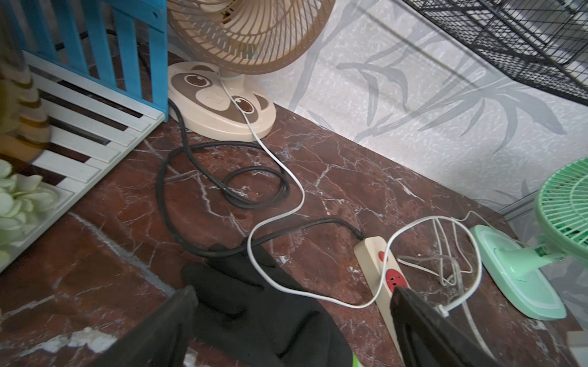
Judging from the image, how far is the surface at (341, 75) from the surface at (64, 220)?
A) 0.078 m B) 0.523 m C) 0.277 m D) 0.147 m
B) 0.523 m
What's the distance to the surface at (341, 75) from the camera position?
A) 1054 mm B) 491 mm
B) 491 mm
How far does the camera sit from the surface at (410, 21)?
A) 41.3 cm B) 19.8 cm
A) 41.3 cm
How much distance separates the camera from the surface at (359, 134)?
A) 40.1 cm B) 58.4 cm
B) 58.4 cm
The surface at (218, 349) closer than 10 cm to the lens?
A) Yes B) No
B) No
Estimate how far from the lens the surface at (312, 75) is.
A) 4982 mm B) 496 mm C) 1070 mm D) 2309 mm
B) 496 mm
